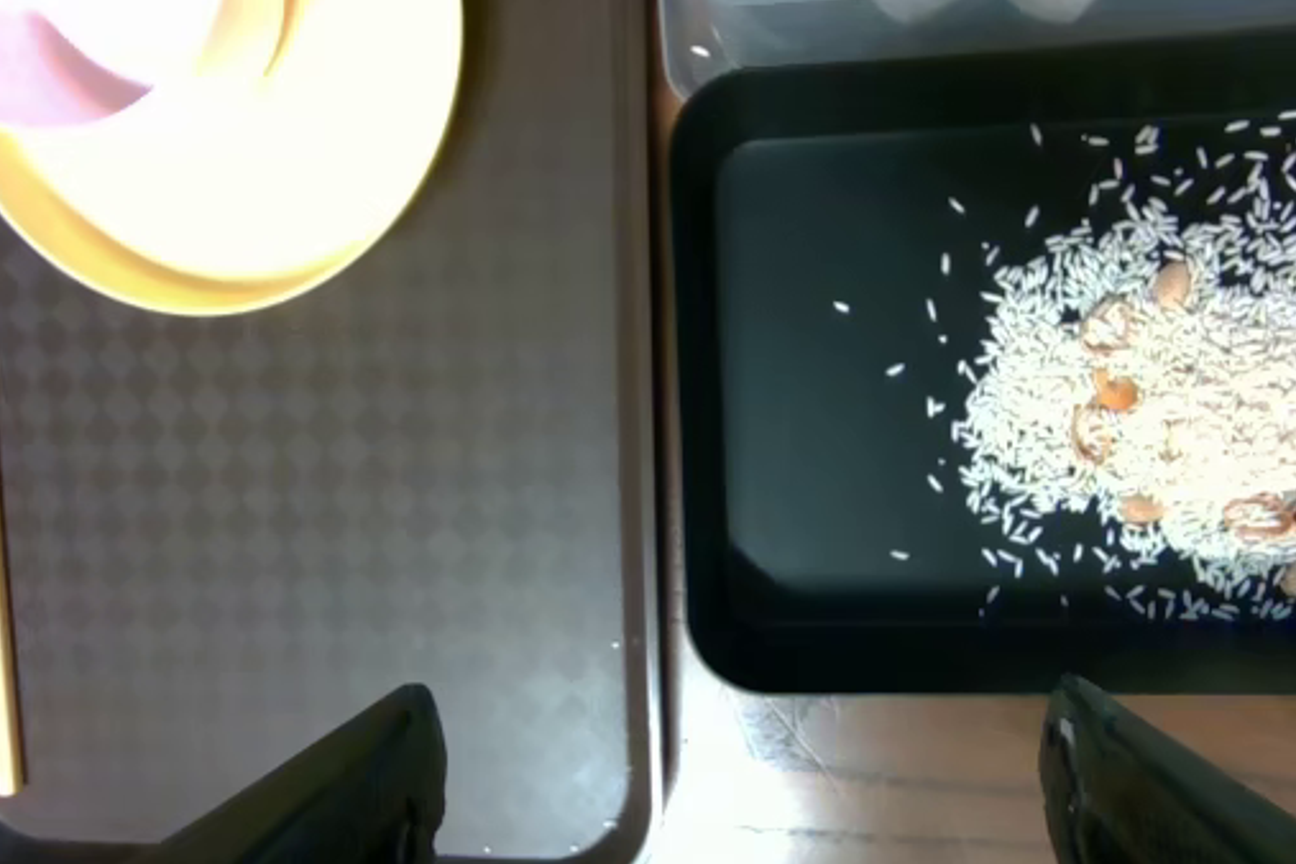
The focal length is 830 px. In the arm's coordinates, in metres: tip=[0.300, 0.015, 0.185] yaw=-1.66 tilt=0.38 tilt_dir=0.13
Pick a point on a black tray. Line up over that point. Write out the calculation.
Black tray: pixel (826, 152)
Spot straight below the gripper: (775, 517)
Offset right in the image ≈ 0.015 m
Offset up in the image ≈ 0.123 m
Image right, in the arm's axes = (cos(yaw), sin(yaw)) = (cos(-1.66), sin(-1.66)) = (-0.089, -0.996)
Image up, in the arm's axes = (-sin(yaw), cos(yaw)) = (0.996, -0.089)
Move = offset right × image right + offset up × image up = 0.015 × (-0.089, -0.996) + 0.123 × (0.996, -0.089) = (0.121, -0.026) m
Goal = tip + move = (0.300, 0.015) + (0.121, -0.026) = (0.421, -0.011) m
Distance to move = √(0.121² + (-0.026)²) = 0.124 m
Lined up already (within 0.02 m)? 0.124 ≥ 0.02, so no
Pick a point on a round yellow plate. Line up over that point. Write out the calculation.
Round yellow plate: pixel (203, 203)
Spot straight below the gripper: (775, 517)
Offset right in the image ≈ -0.205 m
Offset up in the image ≈ 0.108 m
Image right, in the arm's axes = (cos(yaw), sin(yaw)) = (cos(-1.66), sin(-1.66)) = (-0.089, -0.996)
Image up, in the arm's axes = (-sin(yaw), cos(yaw)) = (0.996, -0.089)
Move = offset right × image right + offset up × image up = -0.205 × (-0.089, -0.996) + 0.108 × (0.996, -0.089) = (0.126, 0.195) m
Goal = tip + move = (0.300, 0.015) + (0.126, 0.195) = (0.426, 0.210) m
Distance to move = √(0.126² + 0.195²) = 0.232 m
Lined up already (within 0.02 m)? 0.232 ≥ 0.02, so no
